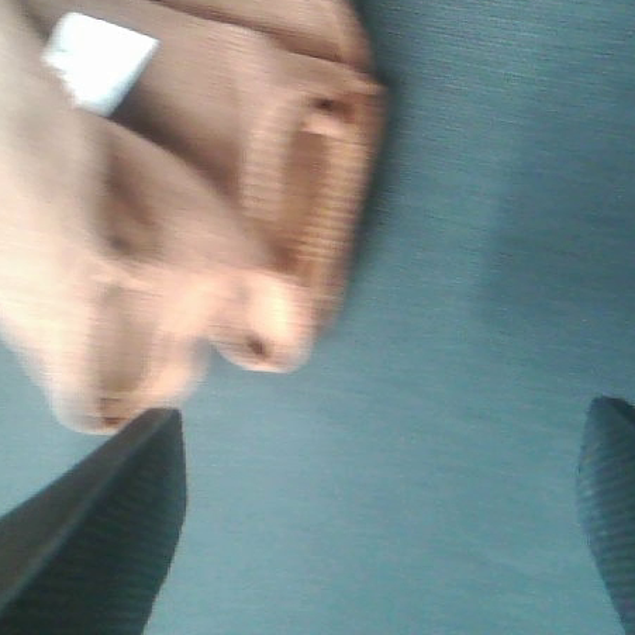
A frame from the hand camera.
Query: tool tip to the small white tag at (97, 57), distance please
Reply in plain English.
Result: 16.6 cm from the fingertips.
